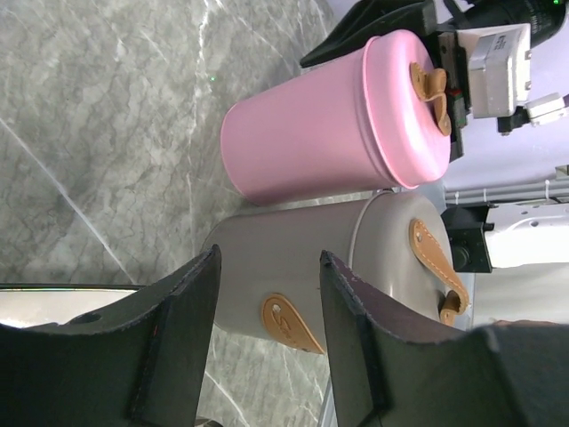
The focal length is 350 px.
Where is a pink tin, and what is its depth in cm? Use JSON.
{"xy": [344, 128], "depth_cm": 22.6}
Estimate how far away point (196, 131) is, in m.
0.289
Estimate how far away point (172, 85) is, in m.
0.275
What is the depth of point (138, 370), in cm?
6.8
